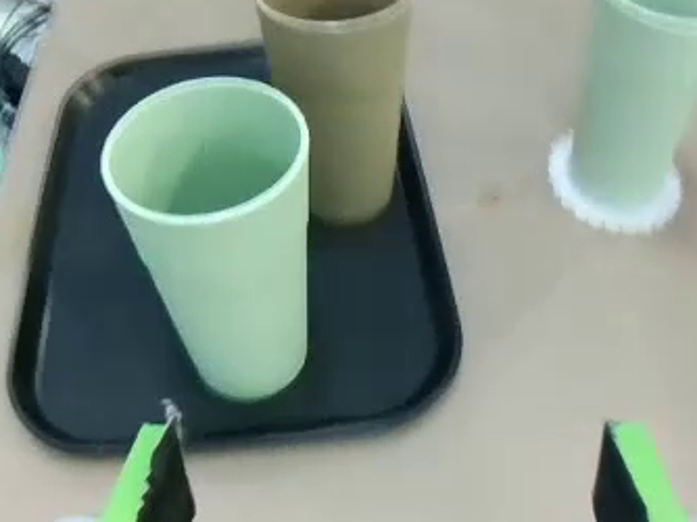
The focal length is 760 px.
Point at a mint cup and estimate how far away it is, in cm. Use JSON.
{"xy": [207, 157], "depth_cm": 35.9}
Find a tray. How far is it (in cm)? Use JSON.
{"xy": [101, 360], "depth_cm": 42.4}
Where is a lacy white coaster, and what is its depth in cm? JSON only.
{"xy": [643, 220], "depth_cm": 49.3}
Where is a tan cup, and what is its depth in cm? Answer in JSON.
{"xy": [355, 78], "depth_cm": 39.2}
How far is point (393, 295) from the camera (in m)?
0.452
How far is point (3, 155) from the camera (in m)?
0.753
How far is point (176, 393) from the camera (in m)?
0.411
